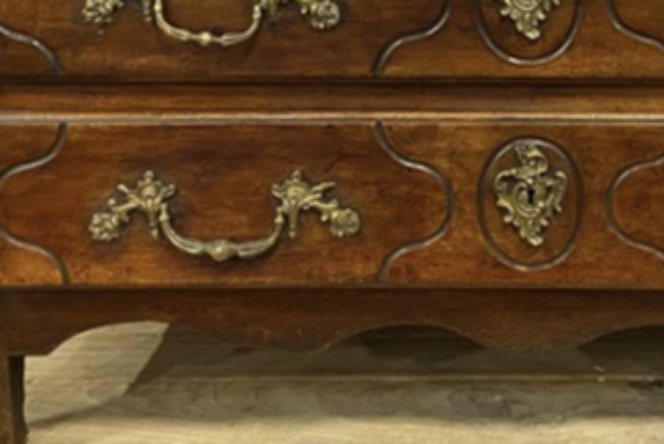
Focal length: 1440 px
Operator: How long is the brass bail handle at (x=221, y=248) please? Reply in plain English.
Robot: 0.9 ft or so.
